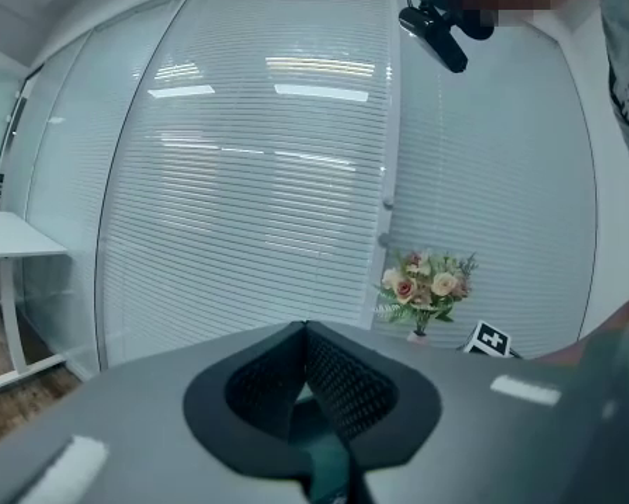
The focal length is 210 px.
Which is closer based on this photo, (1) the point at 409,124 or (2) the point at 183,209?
(1) the point at 409,124

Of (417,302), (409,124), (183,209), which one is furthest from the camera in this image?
(183,209)

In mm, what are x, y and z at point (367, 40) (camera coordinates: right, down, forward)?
(212, -785, 551)

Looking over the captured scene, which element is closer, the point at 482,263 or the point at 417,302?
the point at 417,302

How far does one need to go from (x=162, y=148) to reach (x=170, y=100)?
21.7cm

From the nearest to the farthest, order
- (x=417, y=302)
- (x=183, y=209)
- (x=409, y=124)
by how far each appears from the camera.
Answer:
1. (x=417, y=302)
2. (x=409, y=124)
3. (x=183, y=209)

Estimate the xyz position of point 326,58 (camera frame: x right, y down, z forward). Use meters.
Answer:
(0.050, -0.686, 0.569)

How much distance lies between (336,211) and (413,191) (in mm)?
246

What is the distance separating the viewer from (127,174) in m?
0.653

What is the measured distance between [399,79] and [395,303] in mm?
711

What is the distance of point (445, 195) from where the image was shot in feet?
1.930

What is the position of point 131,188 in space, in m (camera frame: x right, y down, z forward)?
(-0.735, -0.230, 0.657)

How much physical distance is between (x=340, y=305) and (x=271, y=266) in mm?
239

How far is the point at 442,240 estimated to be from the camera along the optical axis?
0.600 meters

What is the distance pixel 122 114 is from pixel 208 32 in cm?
55.2

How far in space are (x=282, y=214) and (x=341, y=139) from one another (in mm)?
297

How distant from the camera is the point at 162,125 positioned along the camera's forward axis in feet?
2.052

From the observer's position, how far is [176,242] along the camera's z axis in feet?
2.166

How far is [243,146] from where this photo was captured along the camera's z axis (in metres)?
0.614

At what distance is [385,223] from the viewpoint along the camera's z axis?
58.8cm

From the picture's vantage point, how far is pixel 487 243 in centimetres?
58.9

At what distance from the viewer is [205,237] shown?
2.134 feet

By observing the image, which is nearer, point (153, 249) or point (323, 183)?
point (323, 183)
